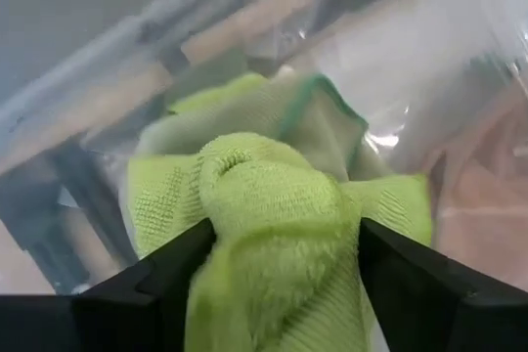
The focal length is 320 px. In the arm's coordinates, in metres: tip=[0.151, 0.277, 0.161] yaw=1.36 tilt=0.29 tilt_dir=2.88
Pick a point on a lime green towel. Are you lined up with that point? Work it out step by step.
Lime green towel: pixel (279, 196)
Where the gripper would land: (290, 234)
Error right in the picture: about -0.004 m
Error up in the picture: about 0.015 m
Picture right, in the arm's axes = (cos(yaw), sin(yaw)) = (cos(1.36), sin(1.36)) = (0.209, 0.978)
Picture up, in the arm's axes = (-sin(yaw), cos(yaw)) = (-0.978, 0.209)
Move = error right * picture right + error up * picture up = -0.004 * (0.209, 0.978) + 0.015 * (-0.978, 0.209) = (-0.016, -0.001) m
Goal = tip + move = (0.151, 0.277) + (-0.016, -0.001) = (0.135, 0.276) m
Distance to move = sqrt((-0.016)^2 + (-0.001)^2) = 0.016 m
Lined up (within 0.02 m)? 0.016 < 0.02, so yes
